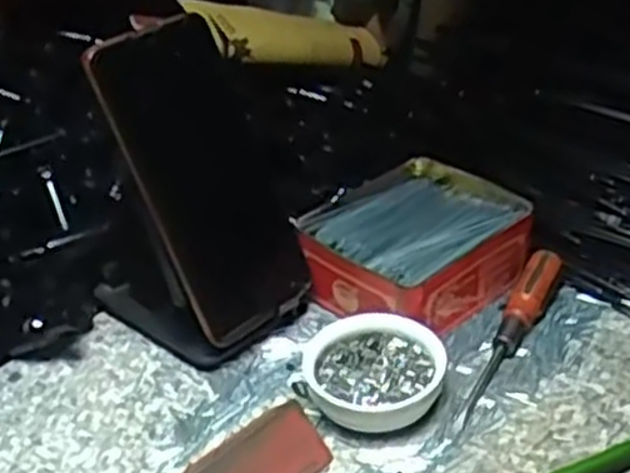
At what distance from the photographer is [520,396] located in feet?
1.578

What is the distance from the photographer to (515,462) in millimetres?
443

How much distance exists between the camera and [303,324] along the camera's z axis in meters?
0.548

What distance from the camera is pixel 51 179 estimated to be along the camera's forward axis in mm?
574

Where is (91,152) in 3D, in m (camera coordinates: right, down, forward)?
(-0.138, -0.052, 0.590)

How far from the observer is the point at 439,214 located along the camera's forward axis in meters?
0.583

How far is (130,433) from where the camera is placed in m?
0.478

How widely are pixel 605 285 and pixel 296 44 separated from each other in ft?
1.094

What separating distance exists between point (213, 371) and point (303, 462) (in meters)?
0.095

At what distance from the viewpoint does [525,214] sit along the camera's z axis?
549 millimetres

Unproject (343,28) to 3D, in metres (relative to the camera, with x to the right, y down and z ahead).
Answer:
(0.027, -0.183, 0.820)

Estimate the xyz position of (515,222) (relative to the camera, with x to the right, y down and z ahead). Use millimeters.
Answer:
(121, -8, 539)

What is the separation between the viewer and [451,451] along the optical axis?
0.450 meters

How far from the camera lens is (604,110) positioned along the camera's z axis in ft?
2.074

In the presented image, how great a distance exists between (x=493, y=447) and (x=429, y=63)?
1.207 feet
